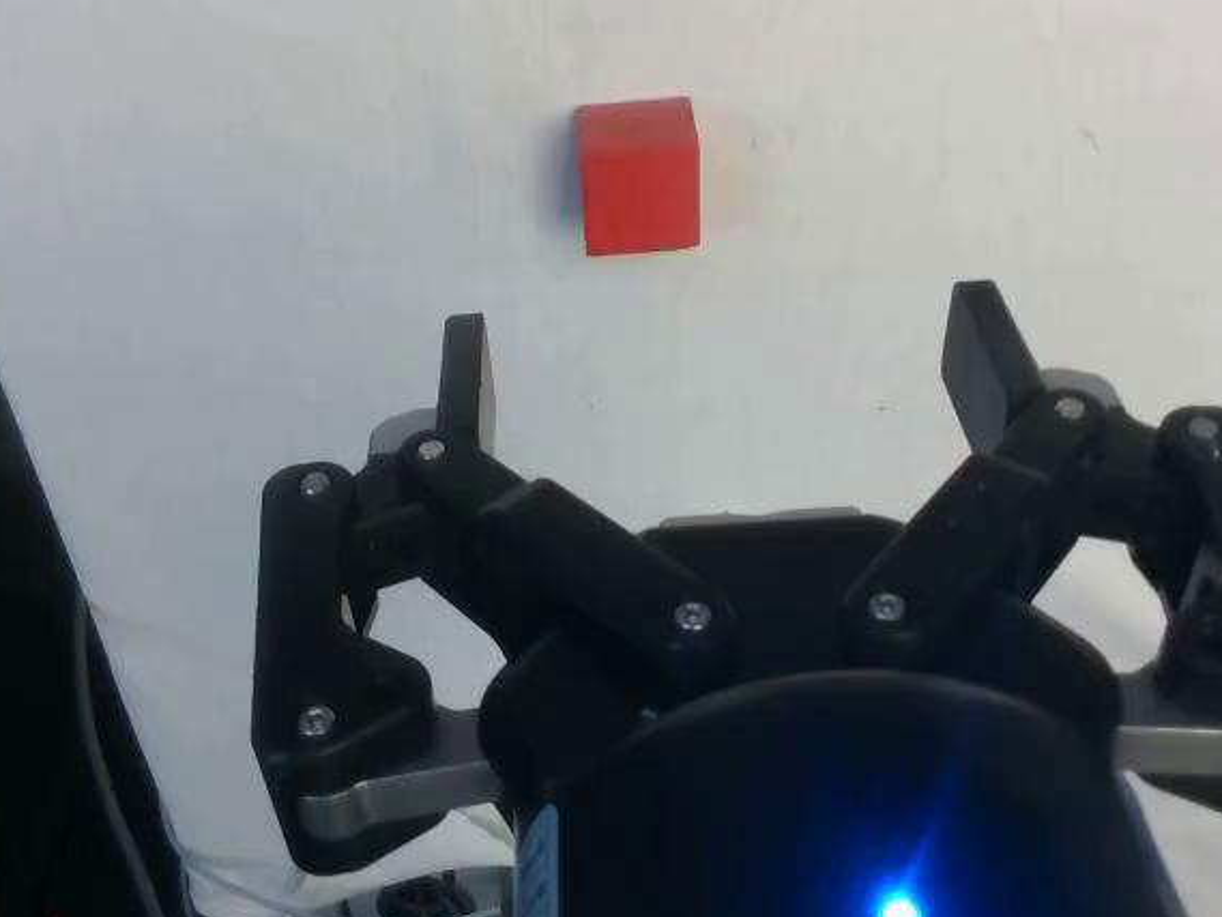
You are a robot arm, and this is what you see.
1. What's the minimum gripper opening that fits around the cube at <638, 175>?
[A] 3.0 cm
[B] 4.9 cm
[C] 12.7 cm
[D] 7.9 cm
B
